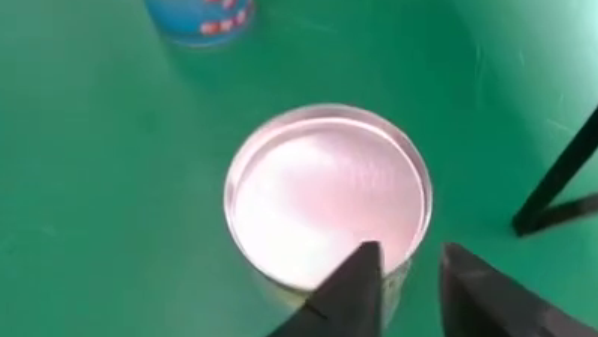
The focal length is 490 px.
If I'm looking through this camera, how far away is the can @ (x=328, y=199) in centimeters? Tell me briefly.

Approximately 16.1 centimeters.

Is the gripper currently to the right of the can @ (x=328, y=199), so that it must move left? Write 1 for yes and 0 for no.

1

